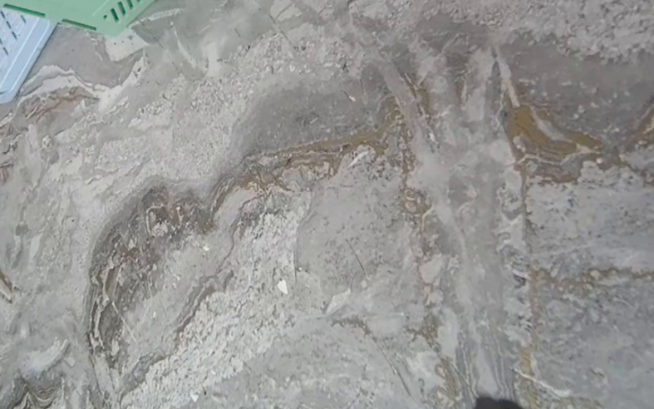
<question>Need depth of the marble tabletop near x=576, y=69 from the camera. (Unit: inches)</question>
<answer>about 8.4 inches</answer>
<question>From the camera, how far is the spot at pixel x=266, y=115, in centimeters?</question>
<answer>about 26.9 centimeters</answer>
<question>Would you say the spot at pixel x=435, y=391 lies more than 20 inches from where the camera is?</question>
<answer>no</answer>
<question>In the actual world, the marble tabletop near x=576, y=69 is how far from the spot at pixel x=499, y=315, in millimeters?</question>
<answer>about 88 millimeters</answer>
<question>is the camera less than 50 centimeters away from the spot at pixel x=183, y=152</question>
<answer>yes</answer>
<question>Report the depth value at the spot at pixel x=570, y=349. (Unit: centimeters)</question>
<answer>about 22.2 centimeters</answer>
